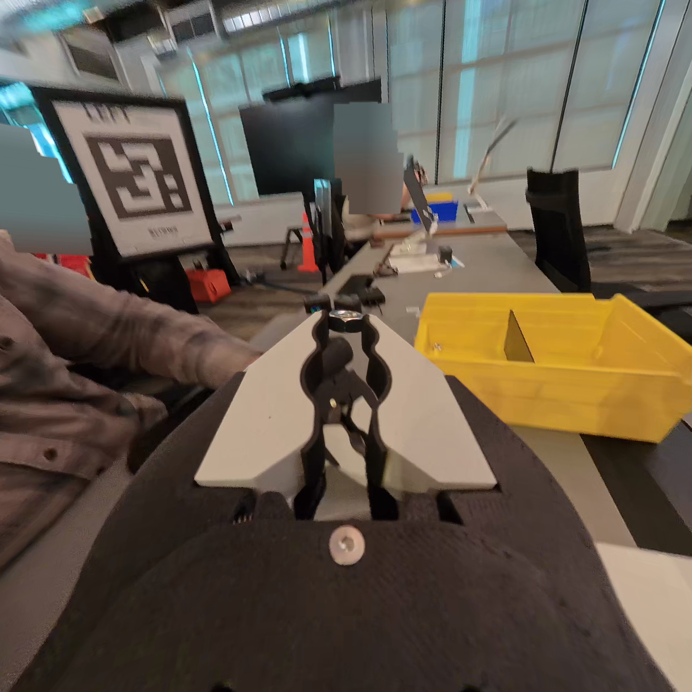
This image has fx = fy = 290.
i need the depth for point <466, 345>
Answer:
1.8 feet
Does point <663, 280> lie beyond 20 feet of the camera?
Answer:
nope
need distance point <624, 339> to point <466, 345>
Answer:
0.7 feet
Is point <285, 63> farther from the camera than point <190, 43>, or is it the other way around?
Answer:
point <285, 63>
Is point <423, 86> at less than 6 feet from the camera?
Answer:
nope
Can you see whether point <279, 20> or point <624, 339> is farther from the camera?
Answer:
point <279, 20>
